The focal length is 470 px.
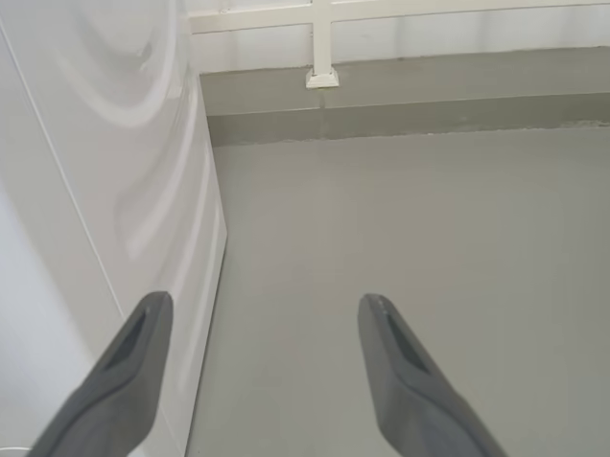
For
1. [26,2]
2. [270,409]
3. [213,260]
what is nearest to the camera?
[26,2]

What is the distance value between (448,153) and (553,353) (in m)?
0.509

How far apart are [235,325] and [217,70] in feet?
2.593

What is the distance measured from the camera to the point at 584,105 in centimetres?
101.5

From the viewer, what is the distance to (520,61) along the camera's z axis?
45.60 inches

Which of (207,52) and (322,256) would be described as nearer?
(322,256)

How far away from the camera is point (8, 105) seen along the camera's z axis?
21.9cm

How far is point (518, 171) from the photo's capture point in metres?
0.919

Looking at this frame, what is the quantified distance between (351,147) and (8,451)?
0.853 meters

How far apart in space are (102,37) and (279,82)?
85.7 cm

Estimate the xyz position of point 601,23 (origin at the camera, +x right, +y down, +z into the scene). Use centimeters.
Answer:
(66.3, -45.9, 115.9)

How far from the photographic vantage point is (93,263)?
29.9cm

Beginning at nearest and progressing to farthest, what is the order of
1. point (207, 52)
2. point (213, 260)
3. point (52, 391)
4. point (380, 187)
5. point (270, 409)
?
point (52, 391), point (270, 409), point (213, 260), point (380, 187), point (207, 52)

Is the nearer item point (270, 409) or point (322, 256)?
point (270, 409)

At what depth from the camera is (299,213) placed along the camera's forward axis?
2.840 feet

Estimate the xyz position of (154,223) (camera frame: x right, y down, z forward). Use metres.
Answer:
(-0.140, -0.004, 0.429)

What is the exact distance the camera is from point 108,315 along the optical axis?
0.319 metres

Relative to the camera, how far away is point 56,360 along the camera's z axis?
28.7cm

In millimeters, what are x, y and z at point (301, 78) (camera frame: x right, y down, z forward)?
(-11, -359, 1172)

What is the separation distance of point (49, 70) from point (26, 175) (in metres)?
0.067

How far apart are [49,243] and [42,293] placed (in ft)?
0.095

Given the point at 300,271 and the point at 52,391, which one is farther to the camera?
the point at 300,271

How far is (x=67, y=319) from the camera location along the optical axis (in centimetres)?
26.7
